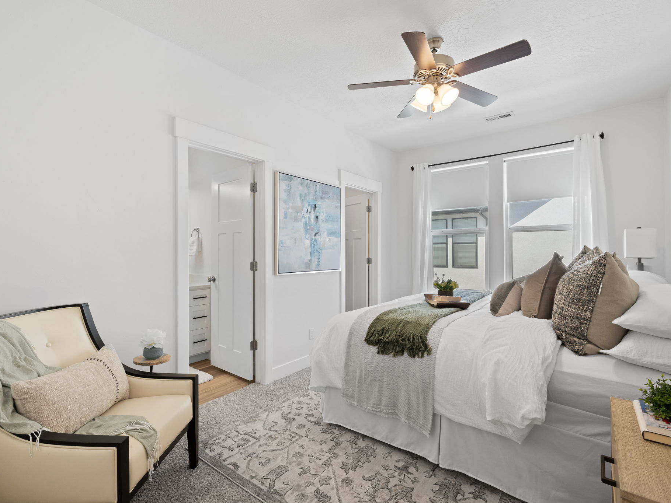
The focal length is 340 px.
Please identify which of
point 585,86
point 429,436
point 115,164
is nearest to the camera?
point 429,436

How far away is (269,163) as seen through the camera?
3.18 meters

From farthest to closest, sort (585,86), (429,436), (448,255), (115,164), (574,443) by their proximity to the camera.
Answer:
(448,255)
(585,86)
(115,164)
(429,436)
(574,443)

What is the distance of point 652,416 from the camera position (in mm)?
1067

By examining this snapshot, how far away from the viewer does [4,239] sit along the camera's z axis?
1.80 meters

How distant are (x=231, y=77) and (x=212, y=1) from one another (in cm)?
84

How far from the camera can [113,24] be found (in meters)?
2.21

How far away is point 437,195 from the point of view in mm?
4678

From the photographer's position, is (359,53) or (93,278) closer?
(93,278)

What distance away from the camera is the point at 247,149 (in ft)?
9.79

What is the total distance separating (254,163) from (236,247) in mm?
815

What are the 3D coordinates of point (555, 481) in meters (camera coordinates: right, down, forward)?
(0.98, 1.02, 1.50)

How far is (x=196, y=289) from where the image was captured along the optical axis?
3.76 meters

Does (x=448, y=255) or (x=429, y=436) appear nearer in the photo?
(x=429, y=436)

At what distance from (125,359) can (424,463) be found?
6.40 ft

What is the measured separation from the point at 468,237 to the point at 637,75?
2.21 m

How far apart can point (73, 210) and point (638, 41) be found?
3.85 metres

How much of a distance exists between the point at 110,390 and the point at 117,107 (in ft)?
5.60

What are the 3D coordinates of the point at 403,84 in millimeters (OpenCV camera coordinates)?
(472, -1142, 2339)

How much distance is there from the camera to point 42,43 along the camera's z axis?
1.93 meters

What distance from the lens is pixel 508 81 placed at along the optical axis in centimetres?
295

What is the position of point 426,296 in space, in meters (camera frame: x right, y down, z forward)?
(0.76, 0.37, 2.84)

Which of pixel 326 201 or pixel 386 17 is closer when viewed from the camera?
pixel 386 17
